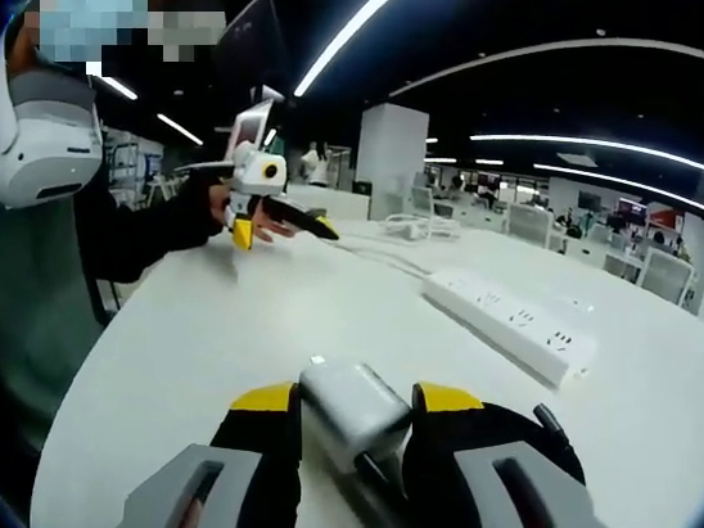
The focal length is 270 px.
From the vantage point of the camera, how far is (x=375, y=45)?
2.804 metres

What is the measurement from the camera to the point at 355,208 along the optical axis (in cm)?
254.4

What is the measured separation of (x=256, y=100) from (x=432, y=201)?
2.749 m

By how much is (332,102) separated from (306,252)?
5.810 meters

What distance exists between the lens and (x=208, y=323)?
0.209 m

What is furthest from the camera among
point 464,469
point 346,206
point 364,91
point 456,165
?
point 456,165

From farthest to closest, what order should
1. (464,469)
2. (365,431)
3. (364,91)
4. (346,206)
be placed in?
(364,91) > (346,206) > (365,431) > (464,469)

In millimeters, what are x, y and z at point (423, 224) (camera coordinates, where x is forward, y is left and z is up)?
(702, -189, 107)

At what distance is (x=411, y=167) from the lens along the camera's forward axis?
195.71 inches

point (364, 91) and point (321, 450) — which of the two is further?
point (364, 91)

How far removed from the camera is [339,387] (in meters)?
0.109

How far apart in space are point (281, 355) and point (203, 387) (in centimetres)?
6.3

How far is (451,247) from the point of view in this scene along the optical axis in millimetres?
647

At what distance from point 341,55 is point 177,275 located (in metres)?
4.316

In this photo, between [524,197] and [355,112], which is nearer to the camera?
[524,197]

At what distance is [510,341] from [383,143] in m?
5.175

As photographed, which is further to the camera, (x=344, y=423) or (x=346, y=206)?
(x=346, y=206)

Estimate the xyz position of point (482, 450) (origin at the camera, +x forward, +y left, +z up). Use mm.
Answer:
(59, -38, -54)

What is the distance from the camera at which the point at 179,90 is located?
3.626m

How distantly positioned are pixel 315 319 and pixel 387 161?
509.2cm

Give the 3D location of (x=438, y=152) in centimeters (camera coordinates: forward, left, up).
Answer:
(559.8, -195.3, 255.5)

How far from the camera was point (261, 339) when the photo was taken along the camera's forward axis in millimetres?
199

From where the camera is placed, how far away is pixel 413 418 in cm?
9.7
